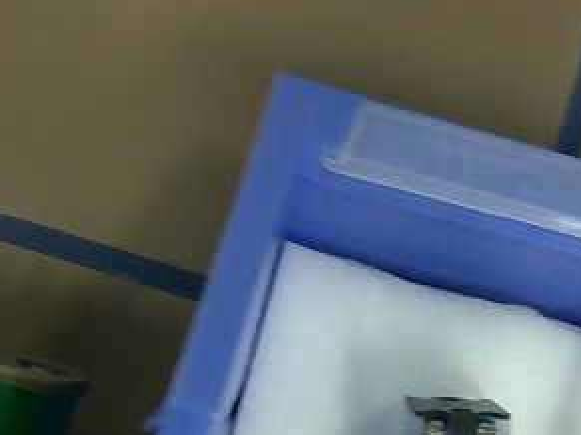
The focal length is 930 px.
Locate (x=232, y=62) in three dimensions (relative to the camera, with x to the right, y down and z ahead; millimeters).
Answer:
(-21, -57, 353)

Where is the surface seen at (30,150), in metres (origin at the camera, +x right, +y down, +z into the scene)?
(-0.096, -0.024, 0.349)

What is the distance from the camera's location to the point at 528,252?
11.70 inches

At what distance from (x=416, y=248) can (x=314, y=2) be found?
0.337 feet

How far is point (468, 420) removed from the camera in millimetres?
290

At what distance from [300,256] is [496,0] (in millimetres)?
121

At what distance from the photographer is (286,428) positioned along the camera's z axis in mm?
327

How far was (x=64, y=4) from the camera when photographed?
35.0cm

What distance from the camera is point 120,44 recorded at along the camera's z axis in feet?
1.15

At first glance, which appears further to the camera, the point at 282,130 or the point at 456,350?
the point at 456,350

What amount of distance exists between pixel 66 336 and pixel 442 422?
14.5 centimetres

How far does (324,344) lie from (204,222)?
0.214 ft

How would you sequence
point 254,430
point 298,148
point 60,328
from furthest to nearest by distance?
point 60,328, point 254,430, point 298,148

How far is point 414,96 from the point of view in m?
0.35

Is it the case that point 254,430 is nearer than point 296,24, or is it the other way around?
point 254,430

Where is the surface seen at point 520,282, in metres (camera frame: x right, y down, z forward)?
(0.079, 0.022, 0.316)

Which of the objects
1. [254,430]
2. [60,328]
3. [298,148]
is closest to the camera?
[298,148]

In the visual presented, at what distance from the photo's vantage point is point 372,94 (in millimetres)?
354

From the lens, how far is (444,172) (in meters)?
0.29

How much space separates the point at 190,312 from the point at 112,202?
50 mm

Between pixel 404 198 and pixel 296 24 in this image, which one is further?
pixel 296 24

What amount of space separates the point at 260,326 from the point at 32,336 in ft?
0.29

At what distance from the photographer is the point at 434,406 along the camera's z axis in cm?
30.2
